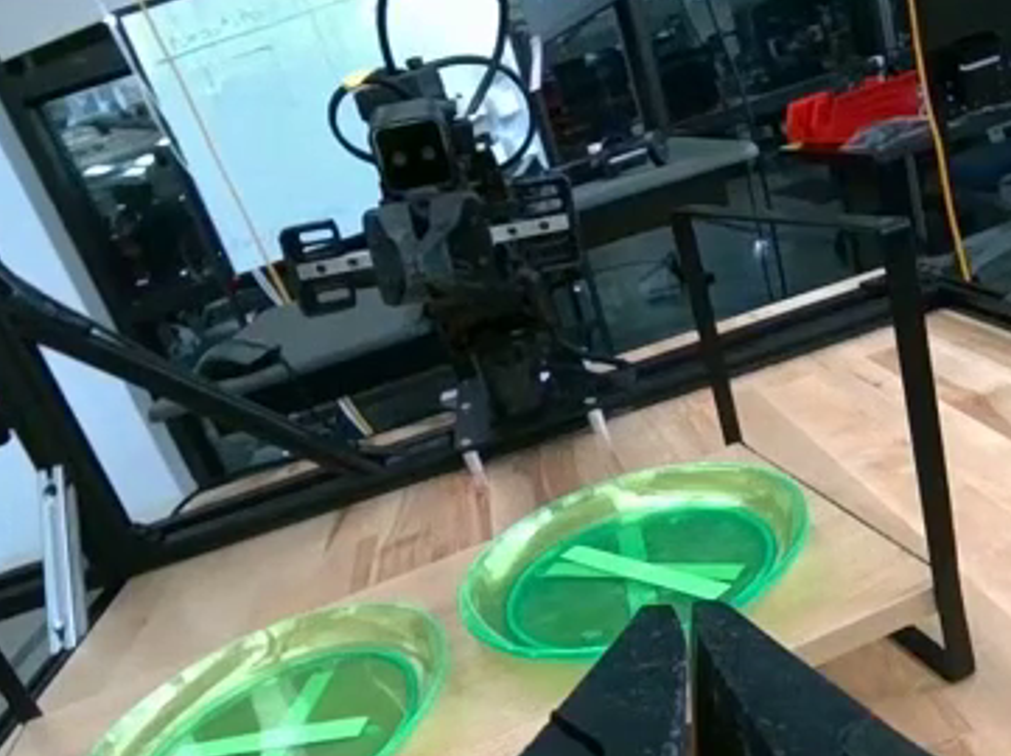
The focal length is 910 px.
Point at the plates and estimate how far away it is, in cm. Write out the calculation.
Location: (637, 553)
Edge pixels: (464, 619), (801, 496)
Size in the image = sqrt((801 - 464)**2 + (619 - 496)**2) = 359 px
Physical size ~ 15.7 cm
Distance from the camera = focal length * physical size / size in the image = 910 * 15.7 / 359 = 39.8 cm
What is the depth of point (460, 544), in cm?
61.9
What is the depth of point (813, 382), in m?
0.701
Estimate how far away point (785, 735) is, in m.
0.072
